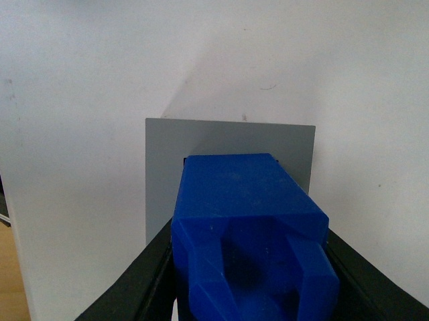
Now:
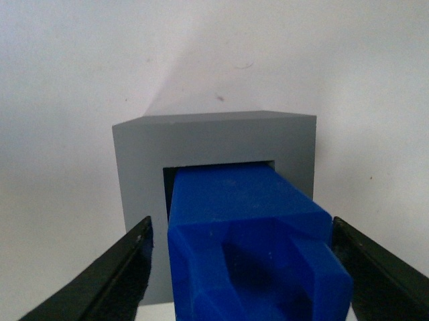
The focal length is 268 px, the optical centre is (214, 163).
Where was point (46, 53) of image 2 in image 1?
[98, 77]
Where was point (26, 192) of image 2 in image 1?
[73, 197]
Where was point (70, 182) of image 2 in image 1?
[112, 188]
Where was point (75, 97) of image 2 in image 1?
[120, 114]
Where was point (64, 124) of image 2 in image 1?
[110, 137]
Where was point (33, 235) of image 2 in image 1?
[77, 236]
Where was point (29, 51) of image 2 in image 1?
[84, 75]
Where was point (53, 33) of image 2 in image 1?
[104, 59]
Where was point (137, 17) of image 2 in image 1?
[176, 46]
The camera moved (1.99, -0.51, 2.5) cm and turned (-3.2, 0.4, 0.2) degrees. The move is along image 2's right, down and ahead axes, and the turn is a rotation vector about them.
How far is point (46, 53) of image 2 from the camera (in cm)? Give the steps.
Match in image 1: (98, 77)
Lens distortion: small
Corrected for the turn = (98, 77) rotated by (3.2, -0.4, -0.2) degrees = (93, 60)
Disparity in x = 93 - 46 = 47 px
Pixels from centre = 93 - 214 = -121 px
Depth = (focal length × move right - pixels from centre × move ahead) / disparity = (268 × 1.99 - (-121) × 2.5) / 47 = (533.32 - (-302.5)) / 47 = 835.82 / 47 = 17.8 cm
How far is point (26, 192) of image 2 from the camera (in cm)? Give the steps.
Match in image 1: (73, 197)
Lens distortion: small
Corrected for the turn = (73, 197) rotated by (3.2, -0.4, -0.2) degrees = (71, 182)
Disparity in x = 71 - 26 = 45 px
Pixels from centre = 71 - 214 = -143 px
Depth = (focal length × move right - pixels from centre × move ahead) / disparity = (268 × 1.99 - (-143) × 2.5) / 45 = (533.32 - (-357.5)) / 45 = 890.82 / 45 = 19.8 cm
